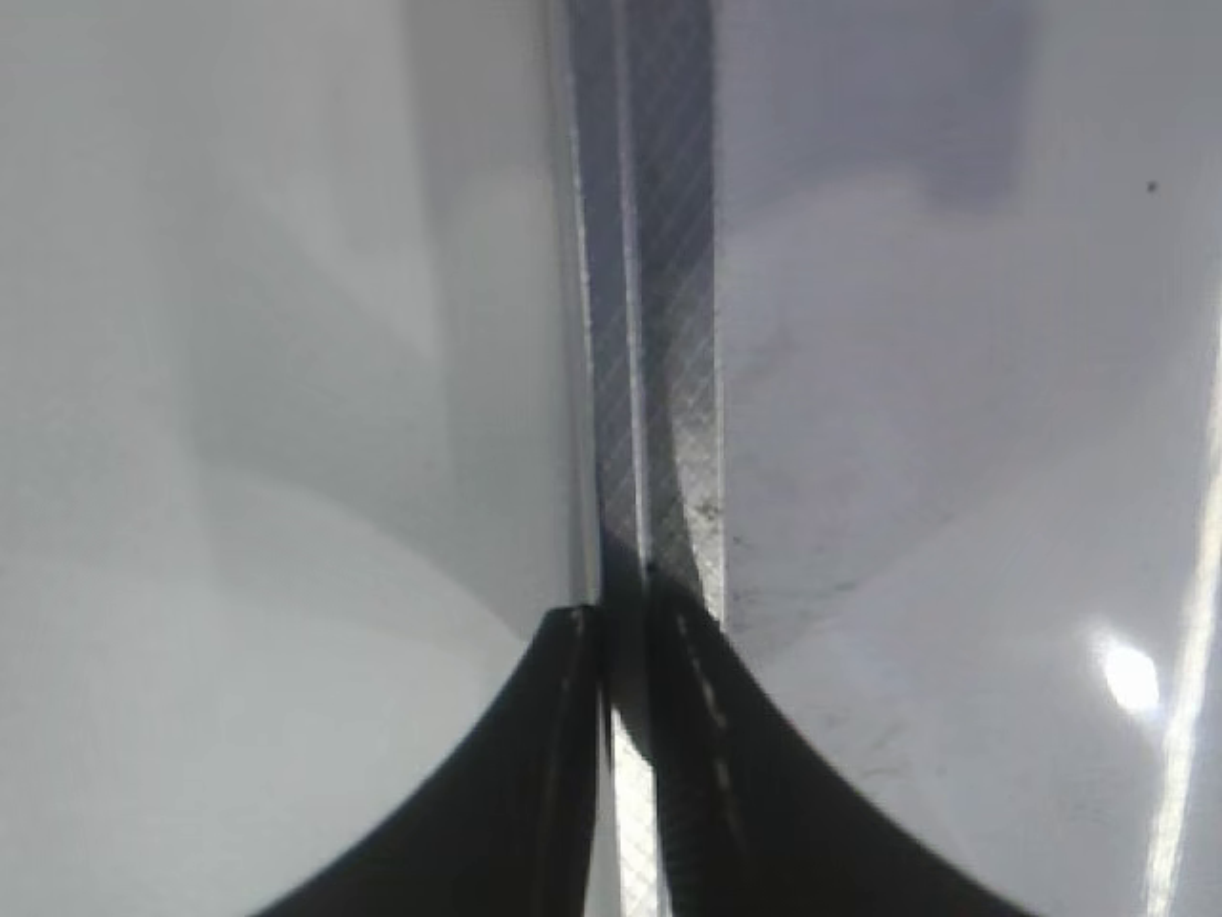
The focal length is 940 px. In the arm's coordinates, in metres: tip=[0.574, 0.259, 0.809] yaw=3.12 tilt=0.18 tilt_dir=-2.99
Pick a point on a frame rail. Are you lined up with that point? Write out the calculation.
Frame rail: pixel (650, 287)
Spot straight below the gripper: (629, 674)
Offset right in the image ≈ 0.002 m
Offset up in the image ≈ 0.050 m
Image right, in the arm's axes = (cos(yaw), sin(yaw)) = (cos(3.12), sin(3.12)) = (-1.000, 0.022)
Image up, in the arm's axes = (-sin(yaw), cos(yaw)) = (-0.022, -1.000)
Move = offset right × image right + offset up × image up = 0.002 × (-1.000, 0.022) + 0.050 × (-0.022, -1.000) = (-0.003, -0.050) m
Goal = tip + move = (0.574, 0.259) + (-0.003, -0.050) = (0.571, 0.209) m
Length of the move = √((-0.003)² + (-0.050)²) = 0.050 m
Lined up (within 0.02 m)? 0.050 ≥ 0.02, so no
